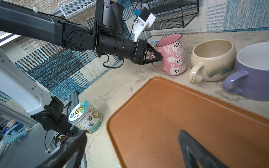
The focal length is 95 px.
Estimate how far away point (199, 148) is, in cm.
6.9
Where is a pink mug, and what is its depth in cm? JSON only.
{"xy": [174, 58], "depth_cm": 31.7}
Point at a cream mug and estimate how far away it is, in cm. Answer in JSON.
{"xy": [212, 64], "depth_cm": 23.2}
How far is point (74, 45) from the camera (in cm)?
24.4
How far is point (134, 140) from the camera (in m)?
0.26
